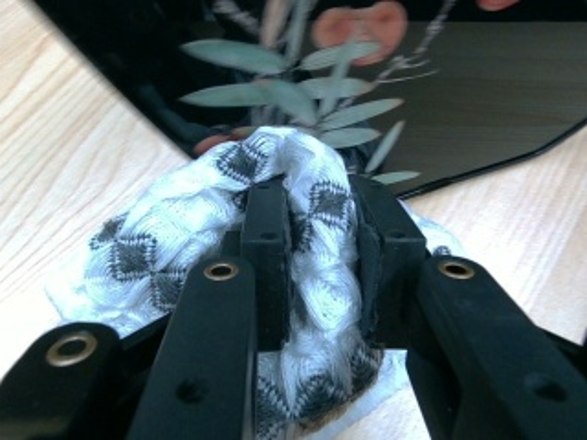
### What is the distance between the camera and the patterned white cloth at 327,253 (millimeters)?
92mm

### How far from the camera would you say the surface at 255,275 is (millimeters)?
79mm

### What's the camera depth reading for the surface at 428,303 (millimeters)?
73mm

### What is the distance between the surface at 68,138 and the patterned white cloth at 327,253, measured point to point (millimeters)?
118mm

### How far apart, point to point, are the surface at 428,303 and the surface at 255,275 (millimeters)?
33mm

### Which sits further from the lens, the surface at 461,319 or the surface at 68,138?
the surface at 68,138

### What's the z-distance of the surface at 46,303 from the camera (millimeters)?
126mm

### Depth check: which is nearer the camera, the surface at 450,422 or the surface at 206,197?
the surface at 450,422

